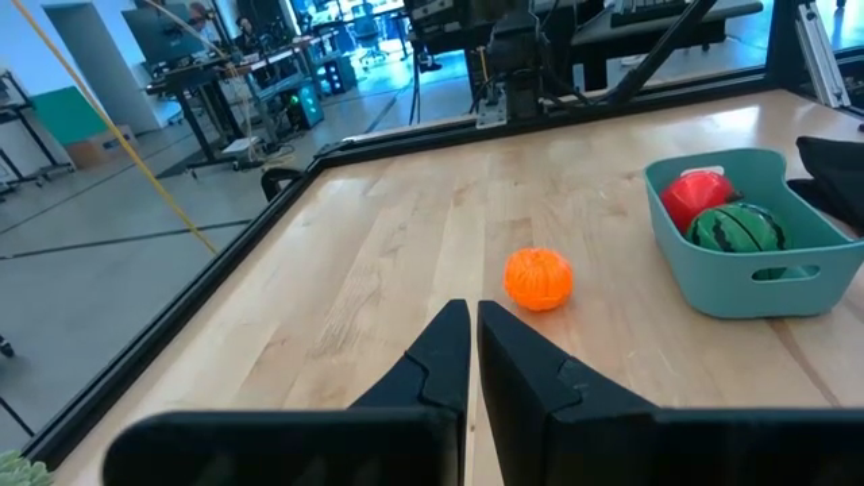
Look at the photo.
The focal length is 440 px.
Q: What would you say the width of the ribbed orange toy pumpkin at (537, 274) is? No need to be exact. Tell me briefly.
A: That'd be about 0.05 m.
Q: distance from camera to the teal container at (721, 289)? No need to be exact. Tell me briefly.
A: Looks like 0.27 m.
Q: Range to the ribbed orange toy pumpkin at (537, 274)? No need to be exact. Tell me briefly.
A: 0.32 m.
